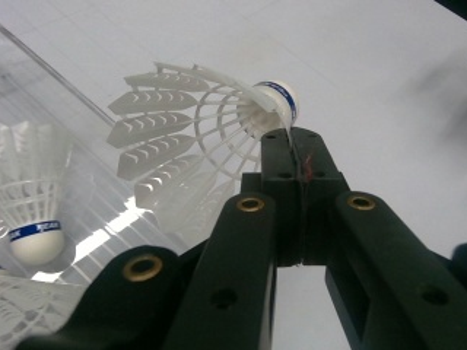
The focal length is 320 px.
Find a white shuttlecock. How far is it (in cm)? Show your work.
Pixel: (16, 155)
Edge pixels: (18, 124), (18, 258)
Size in the image = 258 - 124 = 134 px
True size ≈ 7.7 cm
Distance from the camera = focal length × true size / size in the image = 320 × 7.7 / 134 = 18.4 cm
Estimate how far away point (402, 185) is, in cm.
30.3
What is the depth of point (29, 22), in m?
0.29
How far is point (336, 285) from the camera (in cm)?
8.1
